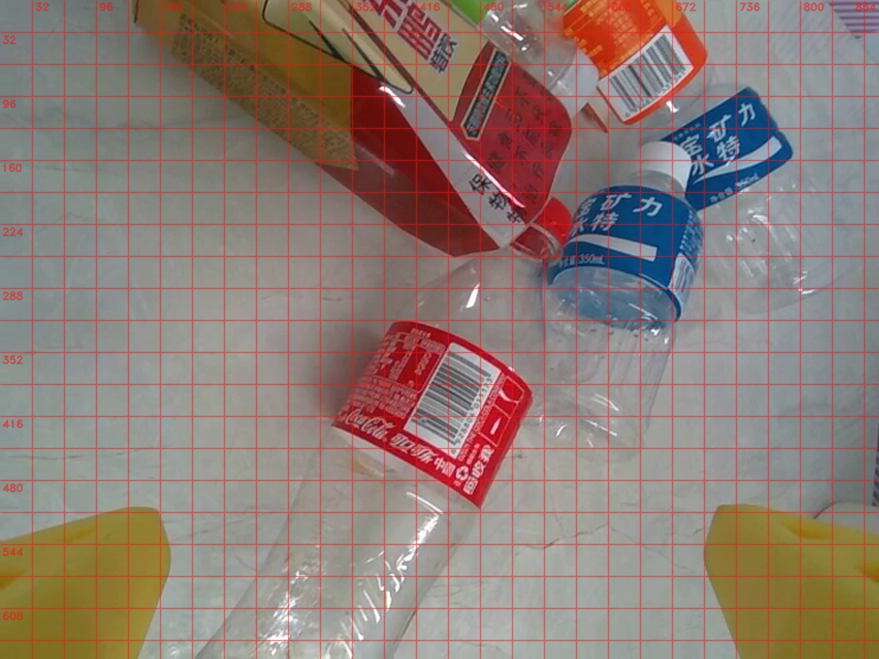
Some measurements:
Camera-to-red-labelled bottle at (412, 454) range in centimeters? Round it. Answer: Close to 17 centimetres.
